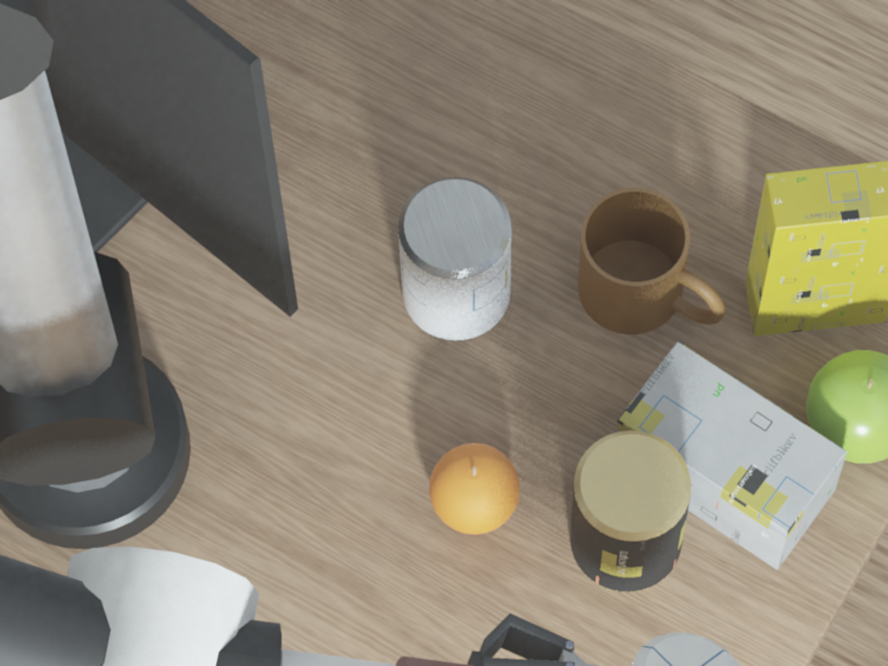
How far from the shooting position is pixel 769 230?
6.106 ft

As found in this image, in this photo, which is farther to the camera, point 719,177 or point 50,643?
point 719,177

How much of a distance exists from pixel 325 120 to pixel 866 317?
0.405m

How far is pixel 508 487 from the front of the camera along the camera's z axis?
6.235 ft

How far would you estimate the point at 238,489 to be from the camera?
1.952 metres

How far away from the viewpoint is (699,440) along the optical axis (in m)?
1.882

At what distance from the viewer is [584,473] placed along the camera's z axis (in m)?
1.835

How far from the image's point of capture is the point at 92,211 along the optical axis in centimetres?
202.5

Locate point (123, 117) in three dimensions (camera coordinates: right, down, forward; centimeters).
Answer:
(-20.2, -13.6, 183.5)

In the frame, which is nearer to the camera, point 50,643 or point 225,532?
point 50,643

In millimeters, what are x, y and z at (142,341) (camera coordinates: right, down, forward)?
(-206, 6, 1996)

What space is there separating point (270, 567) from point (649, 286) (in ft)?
1.025

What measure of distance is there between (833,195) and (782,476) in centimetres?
18.4

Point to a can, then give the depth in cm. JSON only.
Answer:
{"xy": [455, 257], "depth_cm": 189.6}

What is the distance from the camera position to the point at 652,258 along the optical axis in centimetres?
201.1

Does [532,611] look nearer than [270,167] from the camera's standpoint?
No

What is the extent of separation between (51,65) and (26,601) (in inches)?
17.30

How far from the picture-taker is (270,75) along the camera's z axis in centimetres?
207.7
